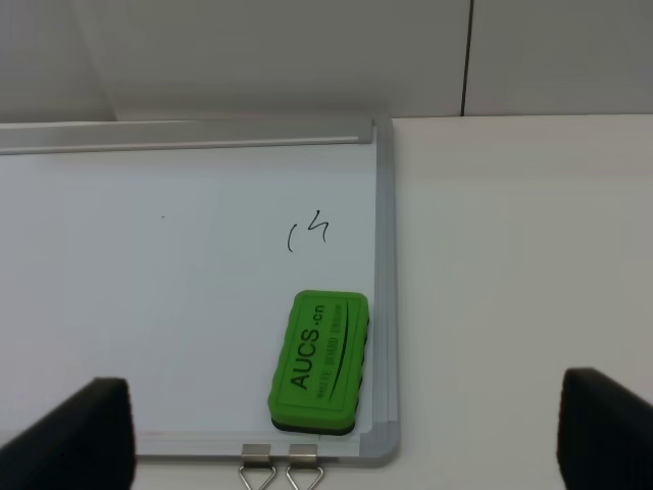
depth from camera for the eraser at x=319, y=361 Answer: 16.5 in
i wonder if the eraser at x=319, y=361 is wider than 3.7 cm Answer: yes
